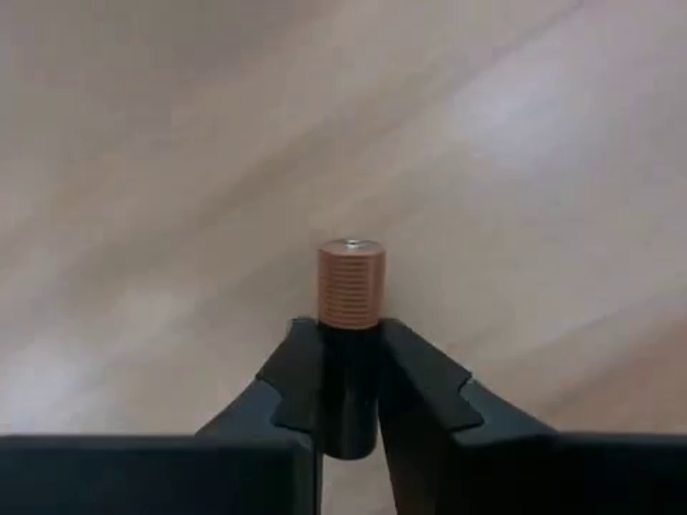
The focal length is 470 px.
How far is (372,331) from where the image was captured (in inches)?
3.90

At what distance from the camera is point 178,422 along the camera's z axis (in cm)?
12.0

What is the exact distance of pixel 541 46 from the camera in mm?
114

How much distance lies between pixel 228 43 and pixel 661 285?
0.417 feet

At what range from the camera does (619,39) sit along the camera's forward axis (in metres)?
0.116

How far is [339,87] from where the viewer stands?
0.110 metres

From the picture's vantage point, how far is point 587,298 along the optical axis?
127mm

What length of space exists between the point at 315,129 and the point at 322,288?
0.039m

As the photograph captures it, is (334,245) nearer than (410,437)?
No

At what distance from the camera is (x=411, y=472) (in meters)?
0.078

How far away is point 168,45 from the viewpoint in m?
0.104

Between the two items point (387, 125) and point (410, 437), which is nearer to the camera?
point (410, 437)

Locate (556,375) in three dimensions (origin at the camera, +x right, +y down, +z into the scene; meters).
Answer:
(0.058, 0.032, 0.130)

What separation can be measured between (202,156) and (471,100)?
0.066 meters

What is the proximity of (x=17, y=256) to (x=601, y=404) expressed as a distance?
0.522 feet

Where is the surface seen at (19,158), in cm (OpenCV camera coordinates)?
(-7.7, -2.4, 10.4)
